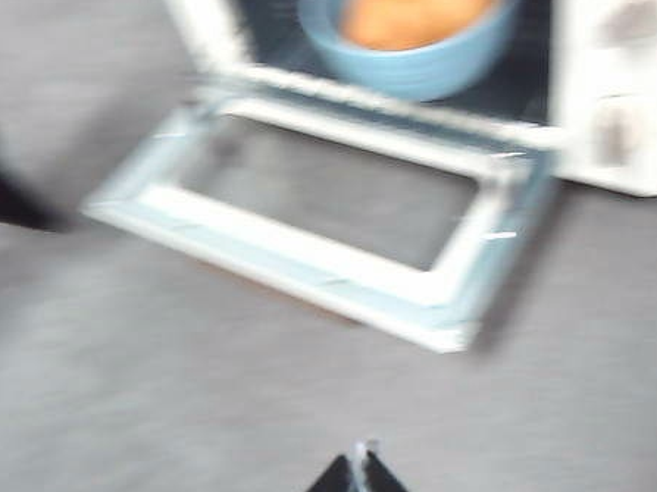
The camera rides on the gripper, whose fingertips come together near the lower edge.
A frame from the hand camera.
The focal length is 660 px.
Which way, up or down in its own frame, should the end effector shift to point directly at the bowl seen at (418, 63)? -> To aim directly at the bowl seen at (418, 63), the end effector must shift, in its own frame, up.
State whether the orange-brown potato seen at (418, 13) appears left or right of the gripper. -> Right!
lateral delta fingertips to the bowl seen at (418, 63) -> About 3 centimetres to the right, I think.
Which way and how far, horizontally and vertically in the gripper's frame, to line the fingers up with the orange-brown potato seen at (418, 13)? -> Shift 3 centimetres to the right and 11 centimetres up.
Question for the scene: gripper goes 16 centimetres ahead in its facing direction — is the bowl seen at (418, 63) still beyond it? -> yes
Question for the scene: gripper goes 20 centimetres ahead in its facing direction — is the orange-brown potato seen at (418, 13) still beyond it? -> yes
